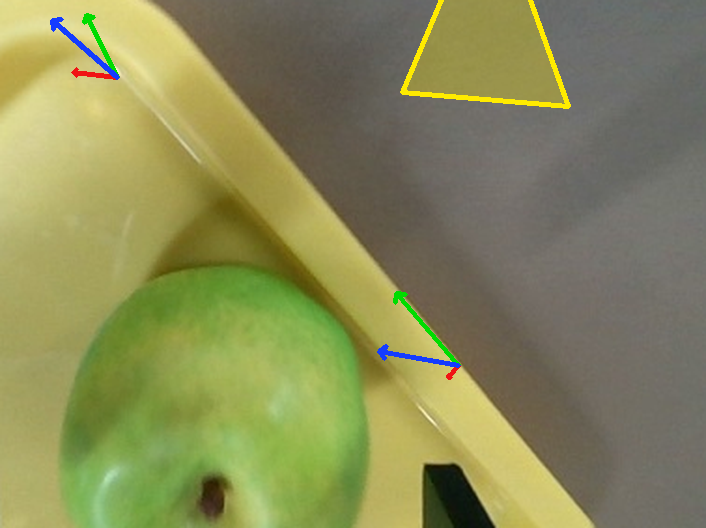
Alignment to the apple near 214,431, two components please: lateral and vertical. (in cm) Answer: Slide 0.1 centimeters right and 1.4 centimeters up.
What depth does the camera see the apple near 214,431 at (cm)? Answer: Somewhere near 15.7 centimeters.
